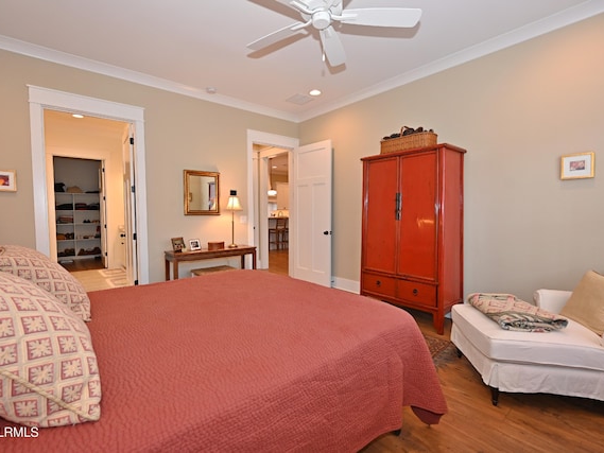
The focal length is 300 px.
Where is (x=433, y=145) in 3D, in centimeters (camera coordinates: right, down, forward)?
(130, -80, 298)

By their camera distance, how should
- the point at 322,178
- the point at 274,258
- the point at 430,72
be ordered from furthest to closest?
the point at 274,258 → the point at 322,178 → the point at 430,72

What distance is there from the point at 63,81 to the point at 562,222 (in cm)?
505

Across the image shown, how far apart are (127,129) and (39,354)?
3.67 metres

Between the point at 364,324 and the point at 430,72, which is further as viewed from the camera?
the point at 430,72

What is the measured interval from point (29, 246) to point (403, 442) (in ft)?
12.0

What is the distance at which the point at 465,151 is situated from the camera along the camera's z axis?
321cm

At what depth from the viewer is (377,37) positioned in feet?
9.31

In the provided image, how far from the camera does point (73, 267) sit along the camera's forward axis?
5.99 metres

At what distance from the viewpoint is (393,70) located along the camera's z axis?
356 centimetres

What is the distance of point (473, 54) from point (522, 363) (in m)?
2.94

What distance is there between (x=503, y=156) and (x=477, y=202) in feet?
1.63

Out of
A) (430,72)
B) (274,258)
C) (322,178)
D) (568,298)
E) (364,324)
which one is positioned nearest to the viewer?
(364,324)

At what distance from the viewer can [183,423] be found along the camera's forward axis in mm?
745

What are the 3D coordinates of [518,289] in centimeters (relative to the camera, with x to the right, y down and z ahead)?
(210, 61, 295)

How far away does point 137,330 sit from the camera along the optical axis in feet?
4.26

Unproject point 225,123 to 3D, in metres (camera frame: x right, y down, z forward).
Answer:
(-1.12, -1.50, 4.30)

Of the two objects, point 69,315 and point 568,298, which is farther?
point 568,298

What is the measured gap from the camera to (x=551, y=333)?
1.94 meters

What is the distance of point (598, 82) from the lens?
98.7 inches

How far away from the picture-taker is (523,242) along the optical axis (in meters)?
2.90

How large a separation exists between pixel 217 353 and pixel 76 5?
2947mm

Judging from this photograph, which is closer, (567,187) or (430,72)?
(567,187)
